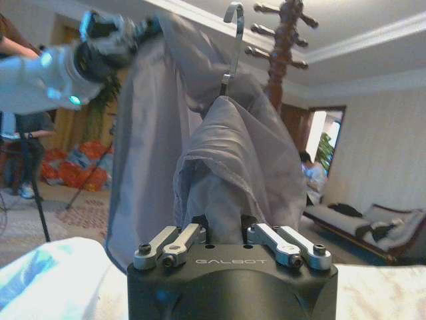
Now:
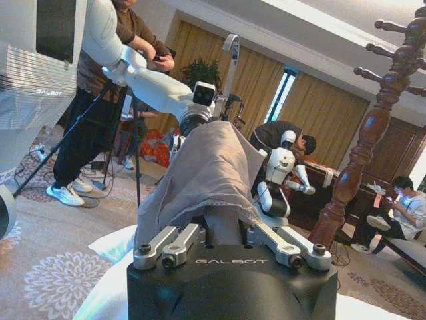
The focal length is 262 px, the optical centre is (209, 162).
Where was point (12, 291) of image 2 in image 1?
out of view
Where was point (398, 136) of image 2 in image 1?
[291, 119]
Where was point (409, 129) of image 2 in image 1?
[297, 112]
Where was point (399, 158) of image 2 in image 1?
[295, 138]
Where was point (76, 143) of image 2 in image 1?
out of view
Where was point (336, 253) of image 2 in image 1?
hidden
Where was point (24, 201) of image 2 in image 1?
out of view
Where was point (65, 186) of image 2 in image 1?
out of view
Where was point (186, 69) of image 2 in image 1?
hidden
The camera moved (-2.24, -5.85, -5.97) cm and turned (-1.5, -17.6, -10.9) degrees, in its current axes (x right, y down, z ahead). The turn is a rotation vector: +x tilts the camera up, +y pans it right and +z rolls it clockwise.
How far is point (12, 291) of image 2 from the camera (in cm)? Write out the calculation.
In image 1: out of view, so can't triangulate
Estimated depth ≈ 110.7 cm
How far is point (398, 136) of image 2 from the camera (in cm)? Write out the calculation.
In image 1: (291, 119)
Lens distortion: small
With the camera's turn undone = (291, 119) rotated by (1.5, 17.6, 10.9) degrees = (402, 132)
Shift in x = 402 - 398 = 4 px, too small to triangulate
Estimated depth ≈ 442.1 cm
